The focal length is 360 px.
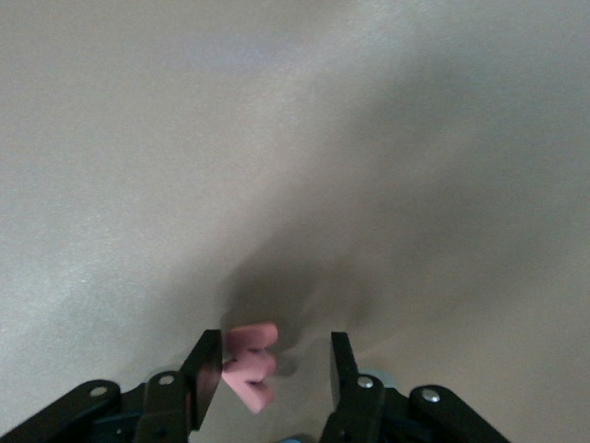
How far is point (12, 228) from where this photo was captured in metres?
0.150

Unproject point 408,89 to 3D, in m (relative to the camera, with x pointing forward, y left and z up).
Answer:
(0.155, -0.048, 0.059)

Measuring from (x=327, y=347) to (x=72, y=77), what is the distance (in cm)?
15.9

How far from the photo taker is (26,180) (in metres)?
0.148

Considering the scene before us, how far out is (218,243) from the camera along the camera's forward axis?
156mm

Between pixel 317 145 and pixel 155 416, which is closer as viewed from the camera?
pixel 155 416

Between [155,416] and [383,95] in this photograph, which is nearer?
[155,416]

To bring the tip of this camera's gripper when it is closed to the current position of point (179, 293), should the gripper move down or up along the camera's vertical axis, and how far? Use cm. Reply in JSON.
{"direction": "up", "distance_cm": 3.2}

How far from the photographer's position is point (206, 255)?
0.514 ft

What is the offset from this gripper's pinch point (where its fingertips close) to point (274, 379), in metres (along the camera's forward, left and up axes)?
(0.001, 0.001, -0.009)

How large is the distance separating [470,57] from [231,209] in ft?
0.405

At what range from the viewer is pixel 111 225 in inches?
6.00

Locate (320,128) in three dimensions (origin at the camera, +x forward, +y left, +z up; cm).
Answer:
(15.4, -1.0, 4.2)

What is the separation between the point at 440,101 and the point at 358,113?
0.037 metres

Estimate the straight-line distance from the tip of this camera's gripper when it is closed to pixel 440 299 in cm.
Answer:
8.2

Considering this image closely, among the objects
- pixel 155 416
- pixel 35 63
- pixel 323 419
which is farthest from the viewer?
pixel 323 419

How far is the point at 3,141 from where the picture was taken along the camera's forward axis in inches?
5.72

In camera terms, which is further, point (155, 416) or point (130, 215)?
point (130, 215)

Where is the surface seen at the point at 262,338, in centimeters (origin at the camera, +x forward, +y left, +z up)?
(15.2, 1.5, -4.8)

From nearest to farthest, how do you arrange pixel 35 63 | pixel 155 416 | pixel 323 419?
pixel 155 416 → pixel 35 63 → pixel 323 419

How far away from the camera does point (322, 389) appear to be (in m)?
0.167

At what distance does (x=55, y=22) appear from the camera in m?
0.142

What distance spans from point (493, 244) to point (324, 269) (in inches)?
3.16

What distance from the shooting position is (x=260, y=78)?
15.0 centimetres

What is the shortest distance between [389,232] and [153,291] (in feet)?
0.355

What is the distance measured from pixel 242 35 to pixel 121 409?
5.65 inches

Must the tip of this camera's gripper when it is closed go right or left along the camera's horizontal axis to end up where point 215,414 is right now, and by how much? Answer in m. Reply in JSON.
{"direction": "left", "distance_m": 0.028}
